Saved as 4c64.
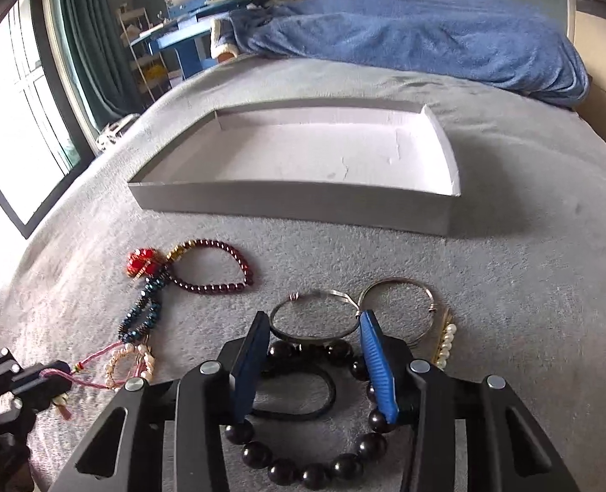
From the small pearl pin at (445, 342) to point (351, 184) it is 4.3 in.
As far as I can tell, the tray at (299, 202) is 7.0 in from the camera.
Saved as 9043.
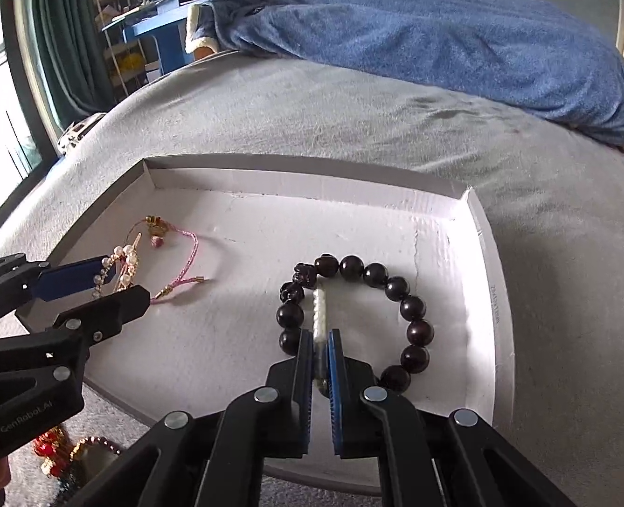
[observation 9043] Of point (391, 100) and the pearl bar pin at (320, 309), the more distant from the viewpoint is point (391, 100).
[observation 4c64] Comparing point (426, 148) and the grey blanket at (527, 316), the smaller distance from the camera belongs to the grey blanket at (527, 316).
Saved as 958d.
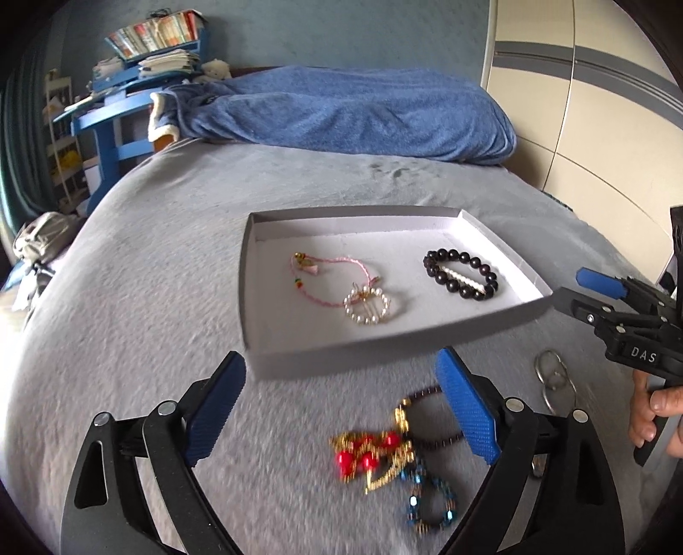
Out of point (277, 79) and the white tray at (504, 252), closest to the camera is the white tray at (504, 252).
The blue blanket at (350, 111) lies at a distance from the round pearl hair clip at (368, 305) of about 30.8 in.
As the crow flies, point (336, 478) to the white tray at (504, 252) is 11.8 in.
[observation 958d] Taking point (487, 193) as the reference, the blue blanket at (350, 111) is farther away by 7.0 in.
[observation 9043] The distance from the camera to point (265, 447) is 2.5 in.
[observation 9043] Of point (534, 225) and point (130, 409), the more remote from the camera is point (534, 225).
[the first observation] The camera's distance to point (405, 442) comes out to 3.5 in.
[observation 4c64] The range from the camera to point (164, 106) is 19.6 in.
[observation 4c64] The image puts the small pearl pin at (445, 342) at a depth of 4.7 in.
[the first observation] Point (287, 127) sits 12.4 in from the camera.
